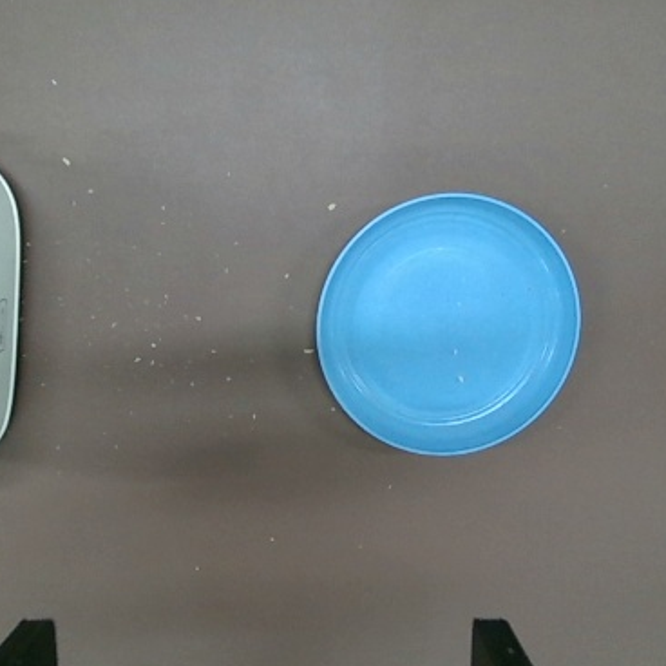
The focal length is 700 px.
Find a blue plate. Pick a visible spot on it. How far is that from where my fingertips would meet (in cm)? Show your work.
Where the fingertips would meet: at (268, 633), depth ≈ 16.4 cm
Blue plate: at (449, 323), depth ≈ 54.4 cm
Ahead = object depth - fingertip depth = 54.4 - 16.4 = 38.0 cm
Right of the fingertips ≈ 11.7 cm
Down from the fingertips ≈ -9.7 cm
Straight-line distance = sqrt(ahead^2 + right^2 + down^2) = sqrt(38.0^2 + 11.7^2 + (-9.7)^2) = 40.9 cm
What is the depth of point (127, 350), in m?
0.545
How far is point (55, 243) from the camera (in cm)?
52.4
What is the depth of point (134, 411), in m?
0.556
